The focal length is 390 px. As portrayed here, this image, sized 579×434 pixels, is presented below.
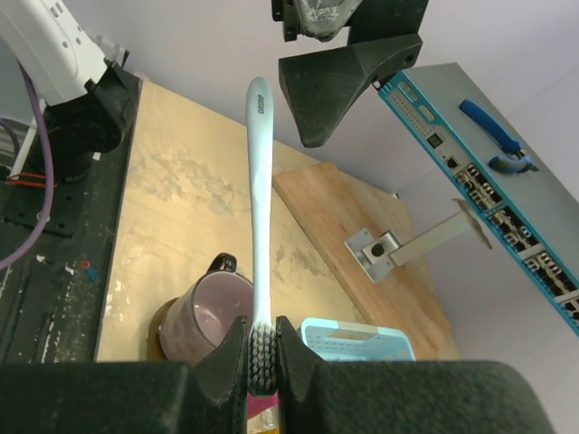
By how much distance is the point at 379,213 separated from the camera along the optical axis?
932 millimetres

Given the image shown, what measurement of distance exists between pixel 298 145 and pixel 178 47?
1.064 feet

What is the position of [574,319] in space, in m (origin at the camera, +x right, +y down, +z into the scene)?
(0.344, 0.125, 0.488)

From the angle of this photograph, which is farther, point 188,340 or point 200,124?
point 200,124

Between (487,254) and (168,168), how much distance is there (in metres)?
0.661

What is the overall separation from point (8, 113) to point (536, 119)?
947 millimetres

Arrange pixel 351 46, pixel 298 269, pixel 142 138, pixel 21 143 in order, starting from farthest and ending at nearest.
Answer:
pixel 298 269, pixel 142 138, pixel 21 143, pixel 351 46

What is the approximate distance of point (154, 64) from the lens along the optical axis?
694 millimetres

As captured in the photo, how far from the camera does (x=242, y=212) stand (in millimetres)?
641

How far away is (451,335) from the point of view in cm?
83.0

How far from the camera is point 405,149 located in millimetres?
948

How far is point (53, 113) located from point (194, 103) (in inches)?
14.24

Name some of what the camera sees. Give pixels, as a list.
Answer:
- handle [260, 208]

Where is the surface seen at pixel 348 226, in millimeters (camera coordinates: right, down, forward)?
(117, 19, 794)

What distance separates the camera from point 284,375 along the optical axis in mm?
87

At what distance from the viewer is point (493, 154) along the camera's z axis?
0.543 meters

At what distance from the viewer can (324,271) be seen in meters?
0.690

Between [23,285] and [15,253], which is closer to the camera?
[15,253]
